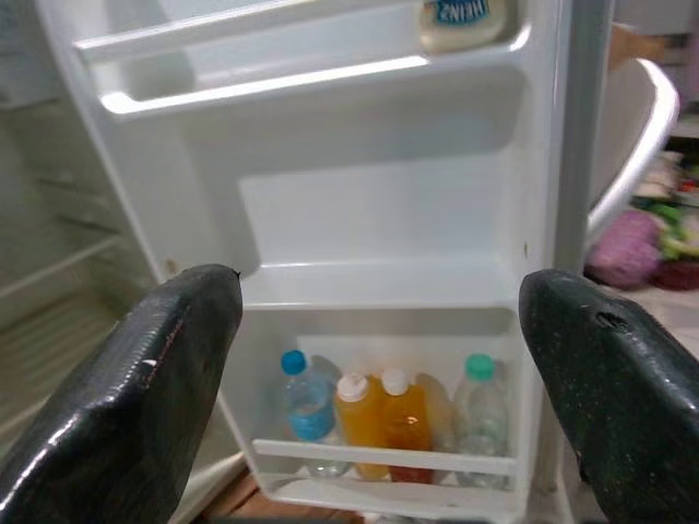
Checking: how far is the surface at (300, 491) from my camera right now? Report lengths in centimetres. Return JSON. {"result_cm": 60.3}
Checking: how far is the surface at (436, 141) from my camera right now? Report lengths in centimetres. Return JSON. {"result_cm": 38.9}
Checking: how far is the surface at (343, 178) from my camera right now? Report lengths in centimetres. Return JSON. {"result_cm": 43.1}
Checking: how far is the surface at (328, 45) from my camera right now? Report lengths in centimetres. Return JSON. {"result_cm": 31.6}
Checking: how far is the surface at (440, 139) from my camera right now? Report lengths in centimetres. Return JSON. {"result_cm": 38.7}
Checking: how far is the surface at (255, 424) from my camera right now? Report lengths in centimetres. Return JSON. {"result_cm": 56.4}
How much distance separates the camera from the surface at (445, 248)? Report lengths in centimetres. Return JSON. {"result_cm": 44.2}
